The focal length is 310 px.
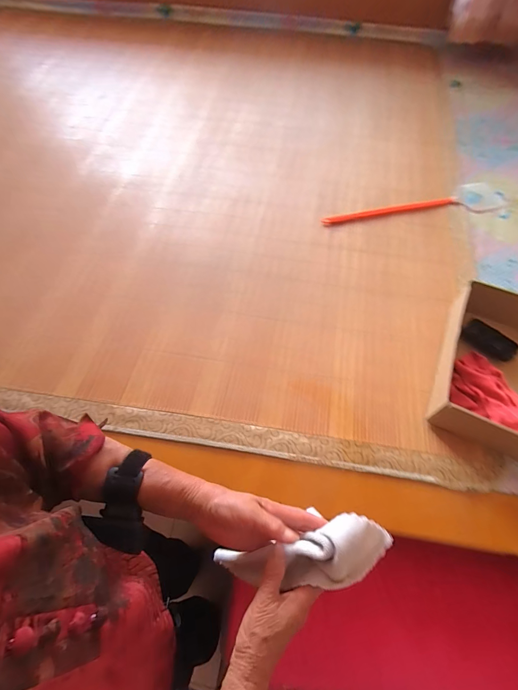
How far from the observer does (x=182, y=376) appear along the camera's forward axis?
24.26 inches

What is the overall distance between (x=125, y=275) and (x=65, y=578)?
677 mm

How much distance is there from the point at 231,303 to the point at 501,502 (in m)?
0.628

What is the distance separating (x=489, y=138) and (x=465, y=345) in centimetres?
80.3

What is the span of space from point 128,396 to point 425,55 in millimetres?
1533

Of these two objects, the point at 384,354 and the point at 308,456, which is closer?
the point at 308,456

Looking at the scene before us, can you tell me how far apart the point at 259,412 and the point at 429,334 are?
0.396 metres

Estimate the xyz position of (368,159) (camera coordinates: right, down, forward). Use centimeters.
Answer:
(32.7, -52.7, 97.2)

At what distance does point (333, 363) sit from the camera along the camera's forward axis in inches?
24.58

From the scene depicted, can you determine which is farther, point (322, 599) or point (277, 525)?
point (322, 599)

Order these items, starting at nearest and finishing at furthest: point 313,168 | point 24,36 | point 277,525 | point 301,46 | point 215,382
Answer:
1. point 277,525
2. point 215,382
3. point 313,168
4. point 301,46
5. point 24,36

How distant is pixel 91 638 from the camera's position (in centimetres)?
19.3

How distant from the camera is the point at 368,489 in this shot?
475 millimetres

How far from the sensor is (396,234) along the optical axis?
798mm

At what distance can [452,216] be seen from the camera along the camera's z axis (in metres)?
0.847

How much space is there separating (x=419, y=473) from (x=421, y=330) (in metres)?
0.302

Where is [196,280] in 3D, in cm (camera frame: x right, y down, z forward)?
(-14.1, -13.8, 75.2)

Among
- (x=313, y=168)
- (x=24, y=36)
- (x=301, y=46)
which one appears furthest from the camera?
(x=24, y=36)

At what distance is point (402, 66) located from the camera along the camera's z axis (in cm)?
121.1

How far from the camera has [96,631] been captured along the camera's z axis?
19.9cm

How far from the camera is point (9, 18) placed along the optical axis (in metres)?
1.631

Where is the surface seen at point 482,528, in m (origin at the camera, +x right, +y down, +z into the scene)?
(0.351, 0.290, 0.434)

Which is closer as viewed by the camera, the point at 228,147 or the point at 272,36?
the point at 228,147
